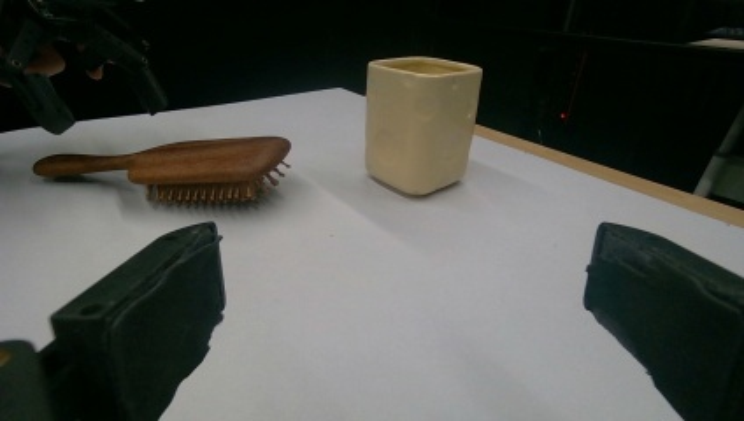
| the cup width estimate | 0.096 metres |
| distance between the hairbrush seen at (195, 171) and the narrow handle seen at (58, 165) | 0.150 metres |
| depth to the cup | 0.300 metres |
